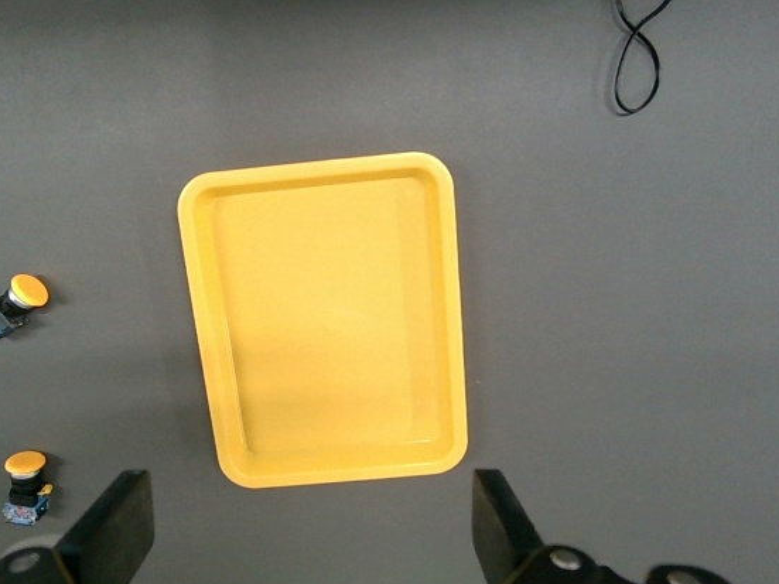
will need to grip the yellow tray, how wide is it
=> 26.4 centimeters
